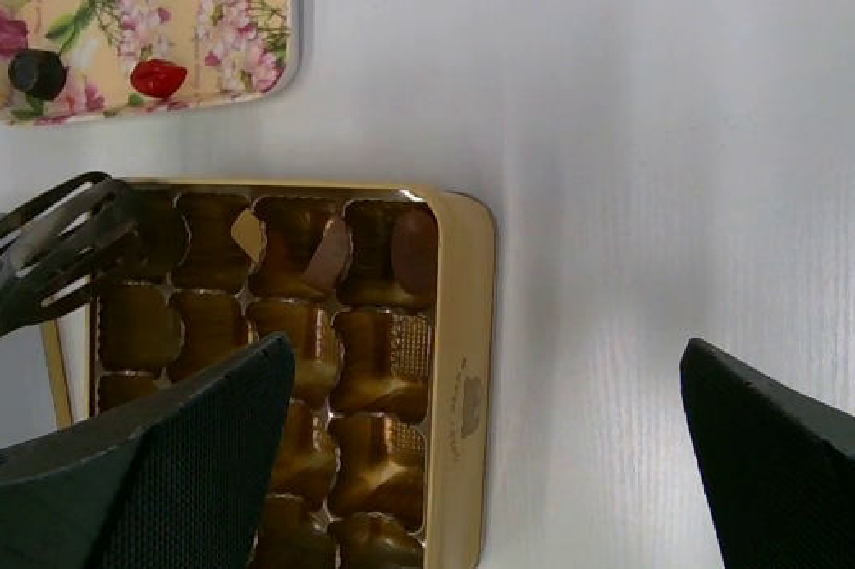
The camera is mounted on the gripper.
Prompt: Say how far the tool tip is from the dark round chocolate seen at (x=36, y=71).
[A] 0.625 meters [B] 0.201 meters [C] 0.355 meters [D] 1.101 meters
Response: [C] 0.355 meters

Prompt: Quick check: fingertips to the gold box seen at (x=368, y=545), along the approach axis, how far?
Response: 0.006 meters.

Prompt: How far must the end effector move forward until its tips are level with the floral tray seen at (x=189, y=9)?
[A] 2.347 meters [B] 0.510 meters [C] 0.238 meters [D] 1.095 meters
Response: [C] 0.238 meters

Prompt: Which way to the gold box from the tool tip, left or right?
[A] left [B] right
Response: [A] left

Prompt: With respect to the gripper, is the floral tray located on the left or on the right?
[A] right [B] left
Response: [B] left

